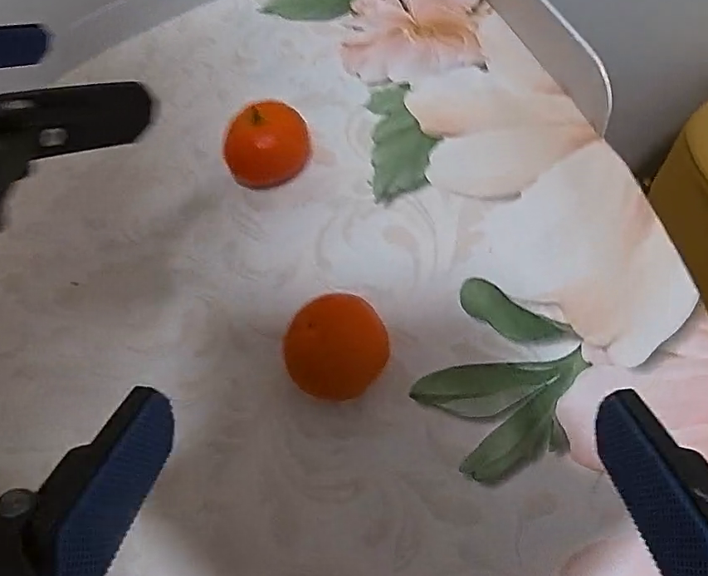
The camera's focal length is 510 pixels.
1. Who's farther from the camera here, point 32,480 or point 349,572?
Point 32,480.
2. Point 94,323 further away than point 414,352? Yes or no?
Yes.
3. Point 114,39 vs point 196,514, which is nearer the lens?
Point 196,514, it seems.
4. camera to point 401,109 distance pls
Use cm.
23.1 centimetres or so.
